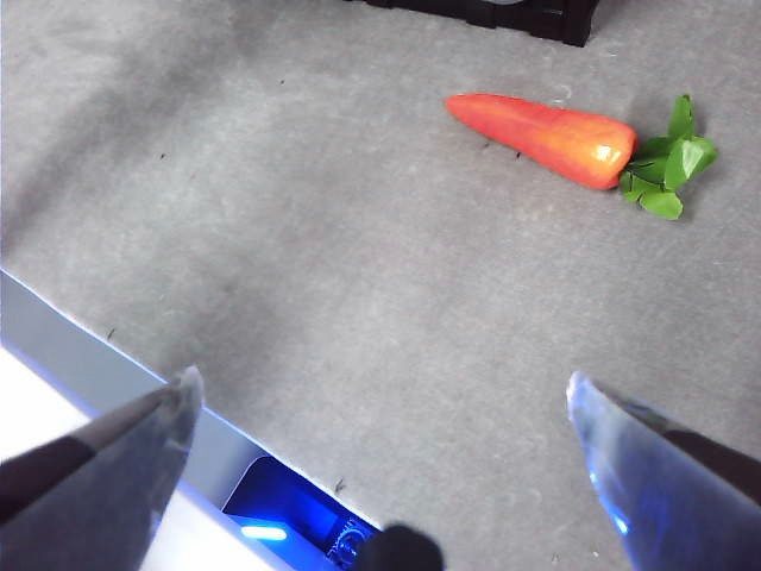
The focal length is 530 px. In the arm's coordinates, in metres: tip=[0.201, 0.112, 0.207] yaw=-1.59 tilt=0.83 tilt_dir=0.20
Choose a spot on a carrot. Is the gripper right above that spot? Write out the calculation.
Carrot: at (541, 136)
Spot straight below the gripper: (465, 470)
Error right in the image ≈ 0.062 m
Error up in the image ≈ 0.197 m
Image right, in the arm's axes = (cos(yaw), sin(yaw)) = (cos(-1.59), sin(-1.59)) = (-0.019, -1.000)
Image up, in the arm's axes = (-sin(yaw), cos(yaw)) = (1.000, -0.019)
Move = error right · image right + error up · image up = 0.062 · (-0.019, -1.000) + 0.197 · (1.000, -0.019) = (0.196, -0.066) m
Goal = tip + move = (0.201, 0.112) + (0.196, -0.066) = (0.397, 0.046) m
Distance to move = √(0.196² + (-0.066)²) = 0.207 m
Lined up (within 0.02 m)? 0.207 ≥ 0.02, so no
